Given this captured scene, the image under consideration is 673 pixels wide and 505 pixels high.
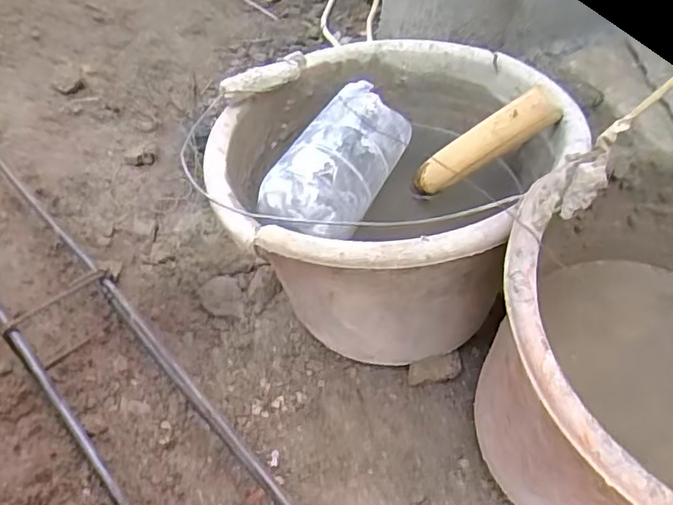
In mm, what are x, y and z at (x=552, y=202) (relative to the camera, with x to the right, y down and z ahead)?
(131, -31, 363)

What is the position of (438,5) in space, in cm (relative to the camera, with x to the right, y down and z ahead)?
(12.5, -30.4, 73.2)

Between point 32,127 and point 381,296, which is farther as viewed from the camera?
point 32,127

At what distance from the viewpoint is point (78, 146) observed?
30.10 inches

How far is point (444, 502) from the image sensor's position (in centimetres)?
47.5

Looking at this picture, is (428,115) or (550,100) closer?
(550,100)

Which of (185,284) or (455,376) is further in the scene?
(185,284)

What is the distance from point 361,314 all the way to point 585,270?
7.52 inches

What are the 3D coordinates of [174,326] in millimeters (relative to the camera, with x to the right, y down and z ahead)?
(-157, 72, 578)

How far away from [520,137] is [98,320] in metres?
0.418

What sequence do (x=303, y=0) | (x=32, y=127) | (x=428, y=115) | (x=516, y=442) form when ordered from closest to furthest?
1. (x=516, y=442)
2. (x=428, y=115)
3. (x=32, y=127)
4. (x=303, y=0)

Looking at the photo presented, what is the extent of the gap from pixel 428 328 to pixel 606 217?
0.164 meters

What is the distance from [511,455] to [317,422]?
0.570 ft

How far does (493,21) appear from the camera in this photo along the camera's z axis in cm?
75.8

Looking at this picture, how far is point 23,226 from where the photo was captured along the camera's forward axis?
0.658 meters

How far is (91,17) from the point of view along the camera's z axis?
3.285 ft

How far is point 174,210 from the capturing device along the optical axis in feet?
2.306

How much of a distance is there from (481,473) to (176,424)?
0.260 meters

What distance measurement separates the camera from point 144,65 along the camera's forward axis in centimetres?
90.8

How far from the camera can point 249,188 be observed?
0.501m

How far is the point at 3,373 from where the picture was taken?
20.75 inches

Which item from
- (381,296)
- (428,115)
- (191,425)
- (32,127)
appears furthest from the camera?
(32,127)

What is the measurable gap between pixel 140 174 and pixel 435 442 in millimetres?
468
